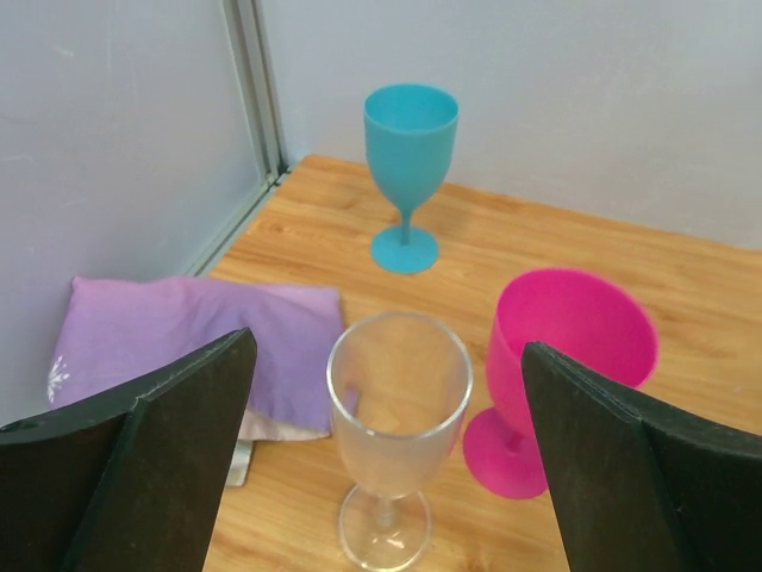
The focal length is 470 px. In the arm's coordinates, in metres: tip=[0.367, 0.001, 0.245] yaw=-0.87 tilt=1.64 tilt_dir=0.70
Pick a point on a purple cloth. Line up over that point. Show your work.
Purple cloth: at (125, 328)
Going straight down, the gripper lands at: (380, 553)
Gap right in the picture: about -0.216 m
Gap up in the picture: about 0.147 m
Picture right, in the arm's axes = (cos(yaw), sin(yaw)) = (cos(-0.87), sin(-0.87)) = (0.645, -0.764)
Picture up, in the arm's axes = (-sin(yaw), cos(yaw)) = (0.764, 0.645)
Move = gap right * picture right + gap up * picture up = -0.216 * (0.645, -0.764) + 0.147 * (0.764, 0.645) = (-0.027, 0.260) m
Target = tip + move = (0.367, 0.001) + (-0.027, 0.260) = (0.340, 0.261) m
Length of the move = sqrt((-0.027)^2 + 0.260^2) = 0.261 m
Already lined up (within 0.02 m)? 0.261 >= 0.02, so no
